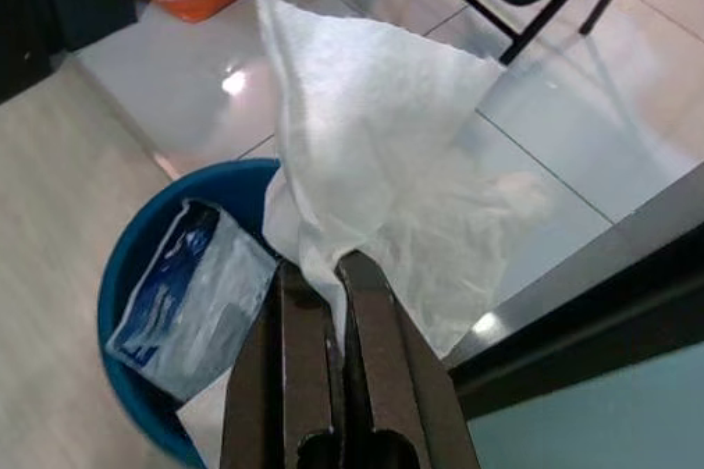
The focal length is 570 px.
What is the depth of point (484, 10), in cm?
93.1
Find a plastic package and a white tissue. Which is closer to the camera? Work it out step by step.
Plastic package: at (196, 299), depth: about 54.9 cm
White tissue: at (379, 98), depth: about 10.0 cm
Depths: 10.0 < 54.9
Closer to the camera: white tissue
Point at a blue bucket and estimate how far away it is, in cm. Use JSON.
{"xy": [221, 183], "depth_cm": 59.2}
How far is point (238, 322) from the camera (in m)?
0.594
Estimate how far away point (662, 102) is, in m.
1.065
